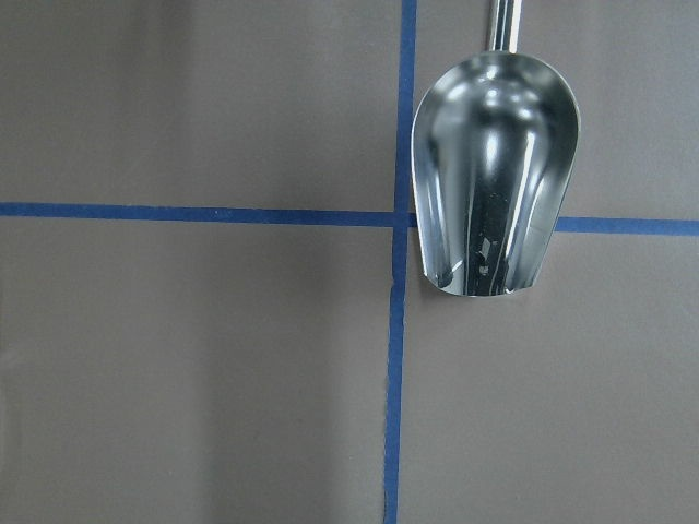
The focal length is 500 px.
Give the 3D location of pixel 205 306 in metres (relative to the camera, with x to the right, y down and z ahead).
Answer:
(-0.100, 0.032, 0.348)

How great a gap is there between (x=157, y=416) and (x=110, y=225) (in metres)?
0.14

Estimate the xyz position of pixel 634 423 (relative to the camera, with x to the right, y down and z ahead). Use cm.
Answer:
(18.5, 10.6, 32.9)

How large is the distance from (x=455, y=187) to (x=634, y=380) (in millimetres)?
173

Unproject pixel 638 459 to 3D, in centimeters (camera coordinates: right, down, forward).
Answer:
(18.8, 13.0, 32.9)

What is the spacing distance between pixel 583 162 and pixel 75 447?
0.40m

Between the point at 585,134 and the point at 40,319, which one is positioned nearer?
the point at 585,134

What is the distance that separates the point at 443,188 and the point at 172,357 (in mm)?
217

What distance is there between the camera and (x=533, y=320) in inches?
13.13

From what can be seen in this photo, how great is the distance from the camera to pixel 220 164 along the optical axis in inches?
13.70

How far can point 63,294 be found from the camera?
35.5 centimetres

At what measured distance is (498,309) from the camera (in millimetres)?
335

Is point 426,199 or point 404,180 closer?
point 426,199

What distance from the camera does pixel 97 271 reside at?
35.4cm

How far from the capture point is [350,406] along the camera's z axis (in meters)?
0.34

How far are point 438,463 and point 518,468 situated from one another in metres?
0.05

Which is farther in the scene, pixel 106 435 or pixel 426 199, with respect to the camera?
pixel 106 435

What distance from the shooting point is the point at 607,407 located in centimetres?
33.0

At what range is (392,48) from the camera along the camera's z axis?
0.34m

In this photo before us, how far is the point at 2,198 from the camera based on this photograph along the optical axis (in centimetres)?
35.8

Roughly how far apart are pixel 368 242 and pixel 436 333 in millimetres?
76
